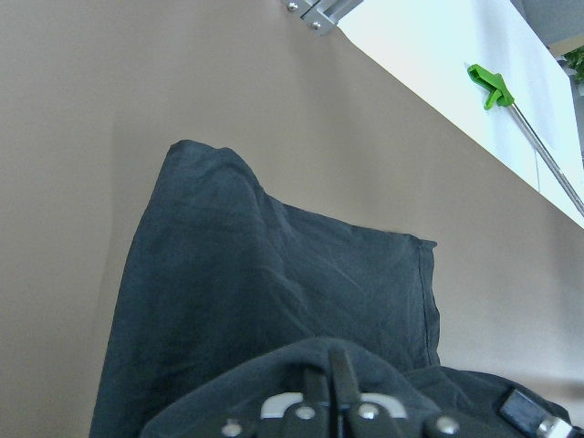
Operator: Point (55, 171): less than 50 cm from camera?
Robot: yes
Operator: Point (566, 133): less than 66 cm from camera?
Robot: no
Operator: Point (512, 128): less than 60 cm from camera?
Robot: no
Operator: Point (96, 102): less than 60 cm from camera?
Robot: yes
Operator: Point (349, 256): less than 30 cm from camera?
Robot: no
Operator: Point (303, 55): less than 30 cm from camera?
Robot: no
